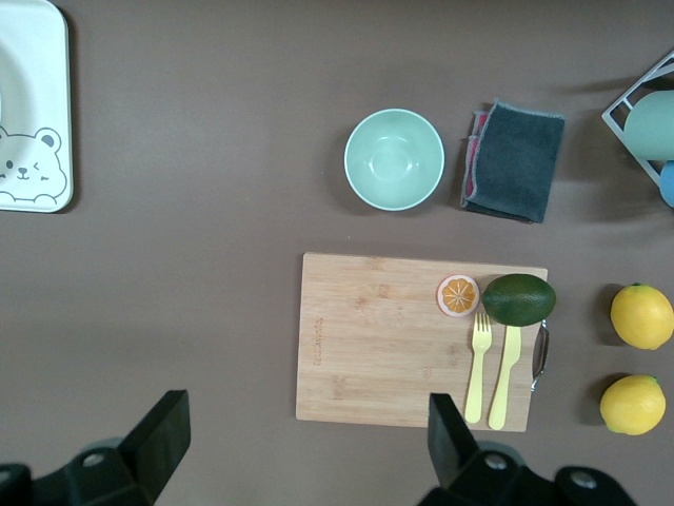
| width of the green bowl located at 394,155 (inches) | 5 |
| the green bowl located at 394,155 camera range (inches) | 21 |
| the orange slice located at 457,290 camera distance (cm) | 54 |
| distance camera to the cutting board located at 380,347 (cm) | 56 |
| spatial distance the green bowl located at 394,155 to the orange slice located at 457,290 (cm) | 20 |
